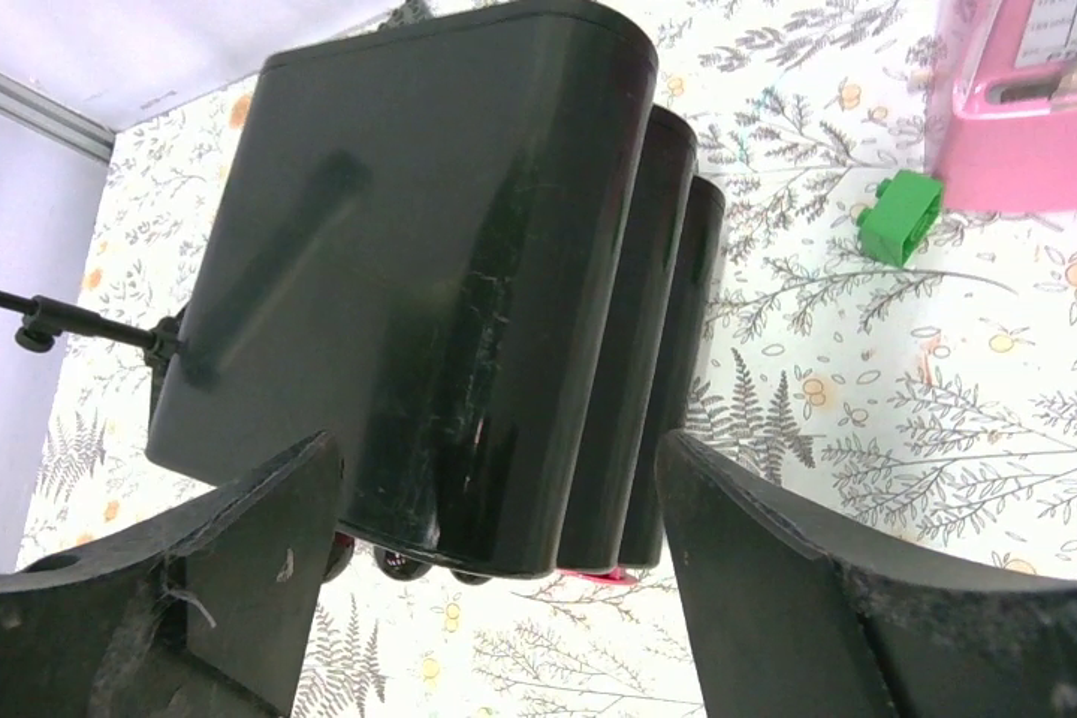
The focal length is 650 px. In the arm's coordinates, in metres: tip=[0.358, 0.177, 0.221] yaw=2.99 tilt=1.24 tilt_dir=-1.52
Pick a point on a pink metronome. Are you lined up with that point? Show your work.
Pink metronome: at (1029, 78)
Going straight down, the gripper lands at: (717, 513)
Gap right in the picture ≈ 0.147 m
Gap up in the picture ≈ 0.148 m
Picture right, in the arm's axes = (cos(yaw), sin(yaw)) = (cos(2.99), sin(2.99)) = (-0.989, 0.151)
Picture up, in the arm's axes = (-sin(yaw), cos(yaw)) = (-0.151, -0.989)
Move = gap right × picture right + gap up × picture up = 0.147 × (-0.989, 0.151) + 0.148 × (-0.151, -0.989) = (-0.168, -0.124) m
New position = tip + move = (0.358, 0.177) + (-0.168, -0.124) = (0.190, 0.053) m
Length of the move = √((-0.168)² + (-0.124)²) = 0.209 m
Lined up (within 0.02 m)? 0.209 ≥ 0.02, so no
